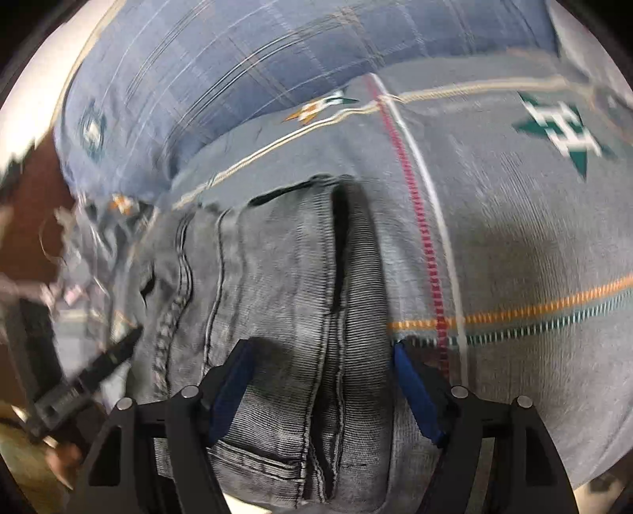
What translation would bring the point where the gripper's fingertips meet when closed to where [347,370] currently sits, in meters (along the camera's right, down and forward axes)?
(0.014, 0.014, -0.005)

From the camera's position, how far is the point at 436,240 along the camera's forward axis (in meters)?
0.13

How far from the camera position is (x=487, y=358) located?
0.10 m

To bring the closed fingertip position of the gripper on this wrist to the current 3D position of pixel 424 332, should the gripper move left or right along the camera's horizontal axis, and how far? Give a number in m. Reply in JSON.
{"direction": "right", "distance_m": 0.056}

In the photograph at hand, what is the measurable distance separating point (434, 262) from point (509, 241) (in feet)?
0.17

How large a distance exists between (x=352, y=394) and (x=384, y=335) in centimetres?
3.7

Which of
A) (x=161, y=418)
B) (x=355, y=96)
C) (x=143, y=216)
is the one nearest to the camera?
(x=161, y=418)

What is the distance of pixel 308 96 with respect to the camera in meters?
0.32

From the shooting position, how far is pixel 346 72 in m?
0.28

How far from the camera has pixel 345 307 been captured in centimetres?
13.7

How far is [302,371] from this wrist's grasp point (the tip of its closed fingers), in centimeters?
1.9

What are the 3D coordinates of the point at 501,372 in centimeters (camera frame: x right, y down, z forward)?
(9.4, 4.9, 9.2)

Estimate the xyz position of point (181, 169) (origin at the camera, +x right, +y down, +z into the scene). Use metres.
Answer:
(-0.295, -0.230, 0.420)

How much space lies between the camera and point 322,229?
14.7 centimetres

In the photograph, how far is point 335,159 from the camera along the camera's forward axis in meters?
0.19

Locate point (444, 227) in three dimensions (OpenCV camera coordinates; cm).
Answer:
(7.5, -3.0, 13.1)

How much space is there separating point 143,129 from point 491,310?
1.998 ft

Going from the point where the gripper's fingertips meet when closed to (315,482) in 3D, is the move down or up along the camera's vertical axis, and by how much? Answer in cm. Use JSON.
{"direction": "down", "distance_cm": 8.1}

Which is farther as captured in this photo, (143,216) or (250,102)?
(143,216)

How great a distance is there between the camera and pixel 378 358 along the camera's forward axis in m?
0.13

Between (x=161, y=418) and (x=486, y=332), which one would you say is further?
(x=486, y=332)

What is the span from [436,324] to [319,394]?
7.4 cm

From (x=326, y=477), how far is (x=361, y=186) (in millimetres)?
195

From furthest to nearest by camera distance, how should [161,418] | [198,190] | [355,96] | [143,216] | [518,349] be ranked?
[143,216] → [198,190] → [355,96] → [518,349] → [161,418]

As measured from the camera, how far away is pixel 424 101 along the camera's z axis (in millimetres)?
171

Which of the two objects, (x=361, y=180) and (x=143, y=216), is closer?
(x=361, y=180)
